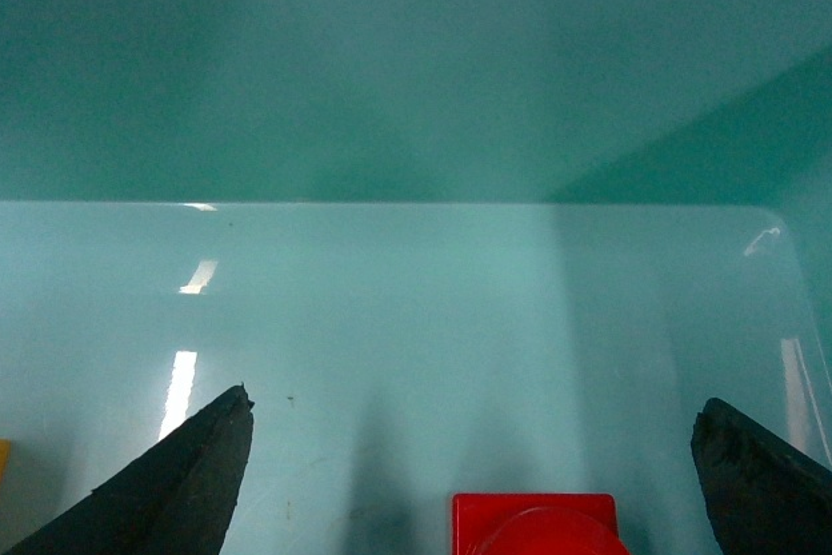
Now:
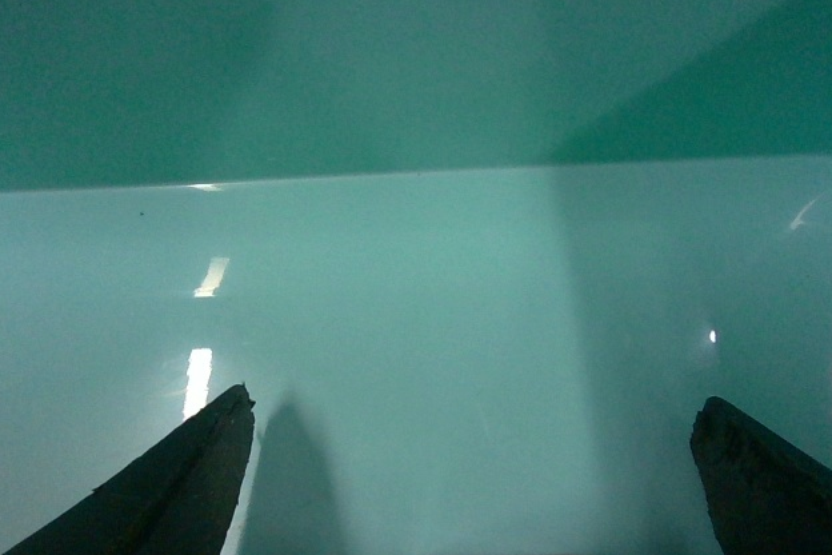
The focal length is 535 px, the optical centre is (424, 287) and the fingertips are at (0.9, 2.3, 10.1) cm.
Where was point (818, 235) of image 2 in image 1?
[758, 268]
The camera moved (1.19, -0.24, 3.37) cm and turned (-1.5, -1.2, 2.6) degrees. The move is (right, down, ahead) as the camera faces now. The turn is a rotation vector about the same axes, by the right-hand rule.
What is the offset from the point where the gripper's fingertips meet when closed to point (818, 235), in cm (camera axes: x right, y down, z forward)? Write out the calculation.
Same point in image 1: (758, 268)
Lens distortion: small
Corrected for the turn = (758, 268) rotated by (1.5, 1.2, -2.6) degrees = (773, 238)
Parallax in x = 773 - 818 = -45 px
Pixels from centre = 773 - 424 = 349 px
Depth = (focal length · move right - pixels from centre · move ahead) / parallax = (535 · 1.19 - 349 · 3.37) / (-45) = (636.65 - 1176.13) / (-45) = -539.48 / (-45) = 12.0 cm
Right of the camera = (x - centre x) · depth / focal length = (818 - 424) · 12.0 / 535 = 8.8 cm
Down from the camera = (y - centre y) · depth / focal length = (235 - 287) · 12.0 / 535 = -1.2 cm
Offset = (right, down, depth) - fingertips = (8.8, -1.2, 12.0) - (0.9, 2.3, 10.1) = (7.9, -3.5, 1.9) cm
If I closed now, would that point be between the fingertips? no
